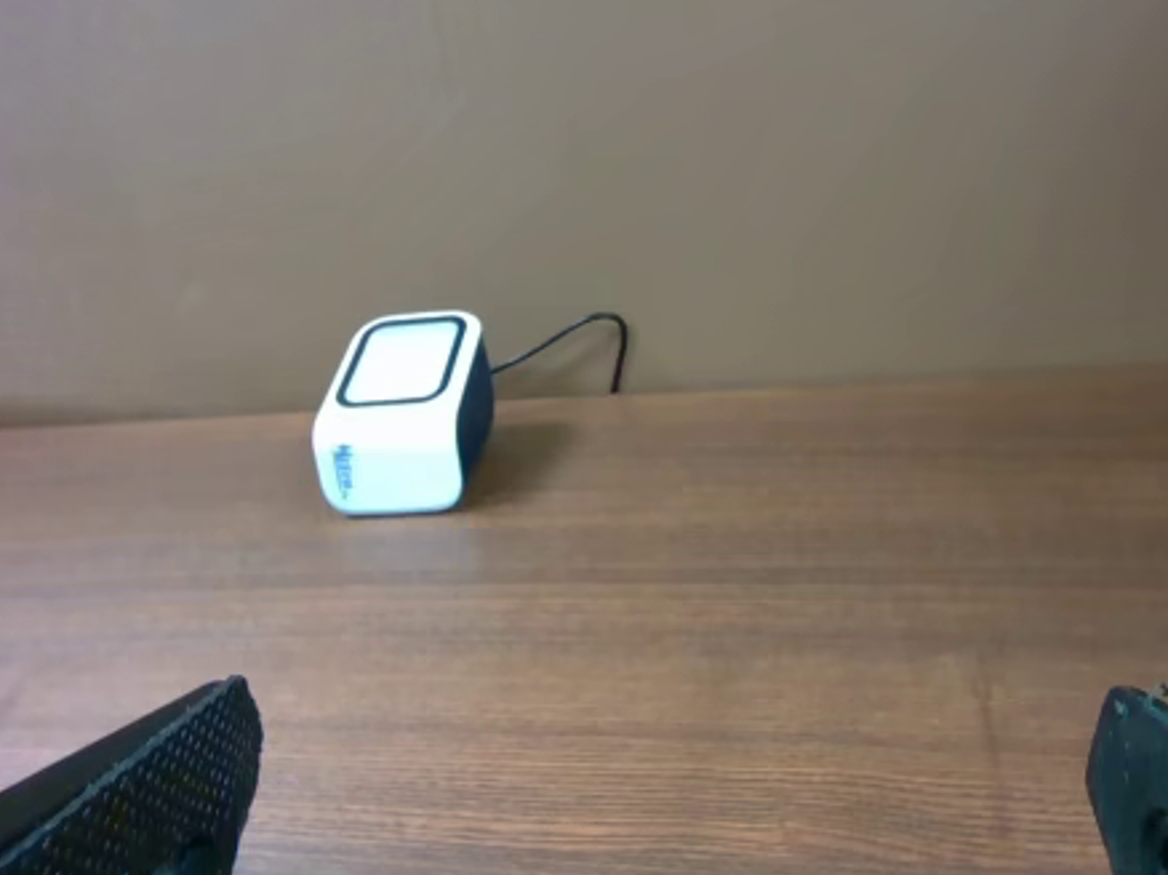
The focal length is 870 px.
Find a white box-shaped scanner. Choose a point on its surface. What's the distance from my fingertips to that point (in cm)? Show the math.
Where the fingertips would meet: at (672, 725), depth ≈ 9.5 cm
White box-shaped scanner: at (406, 409), depth ≈ 50.2 cm
Ahead = object depth − fingertip depth = 50.2 − 9.5 = 40.7 cm
Right of the fingertips ≈ -15.5 cm
Down from the fingertips ≈ -3.4 cm
Total distance = √(ahead² + right² + down²) = √(40.7² + (-15.5)² + (-3.4)²) = 43.7 cm
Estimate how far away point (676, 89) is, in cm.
54.8
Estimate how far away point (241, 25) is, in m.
0.562
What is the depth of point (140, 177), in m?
0.618
